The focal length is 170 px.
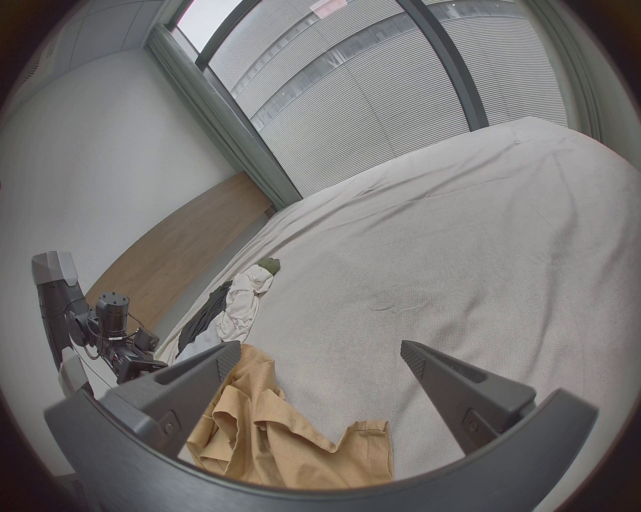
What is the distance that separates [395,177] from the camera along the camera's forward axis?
0.613 meters

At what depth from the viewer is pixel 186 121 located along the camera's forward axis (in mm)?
964

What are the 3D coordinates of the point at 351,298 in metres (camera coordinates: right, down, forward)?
(0.054, 0.072, 0.289)

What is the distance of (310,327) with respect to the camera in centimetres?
29.1

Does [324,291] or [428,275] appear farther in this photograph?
[324,291]

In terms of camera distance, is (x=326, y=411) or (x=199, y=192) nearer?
(x=326, y=411)

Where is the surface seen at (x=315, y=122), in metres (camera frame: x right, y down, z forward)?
(-0.032, -0.929, 1.011)

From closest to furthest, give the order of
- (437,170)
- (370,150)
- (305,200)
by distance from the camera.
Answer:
(437,170) → (370,150) → (305,200)

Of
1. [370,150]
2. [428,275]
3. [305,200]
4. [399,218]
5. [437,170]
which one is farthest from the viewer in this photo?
[305,200]

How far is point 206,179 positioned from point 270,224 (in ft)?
2.077

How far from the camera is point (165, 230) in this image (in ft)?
2.600

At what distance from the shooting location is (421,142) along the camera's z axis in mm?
863

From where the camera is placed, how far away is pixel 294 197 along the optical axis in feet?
4.457

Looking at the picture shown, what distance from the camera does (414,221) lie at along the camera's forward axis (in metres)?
0.344

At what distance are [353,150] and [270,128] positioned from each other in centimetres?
67.5

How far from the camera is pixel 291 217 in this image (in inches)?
40.22

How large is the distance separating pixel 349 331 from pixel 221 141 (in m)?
1.610

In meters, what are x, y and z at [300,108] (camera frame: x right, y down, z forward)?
(-0.139, -1.036, 0.971)

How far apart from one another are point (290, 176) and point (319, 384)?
4.740ft

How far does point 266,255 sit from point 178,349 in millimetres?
505

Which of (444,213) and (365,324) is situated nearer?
(365,324)

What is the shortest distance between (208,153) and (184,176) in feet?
1.095

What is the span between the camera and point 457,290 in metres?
0.185
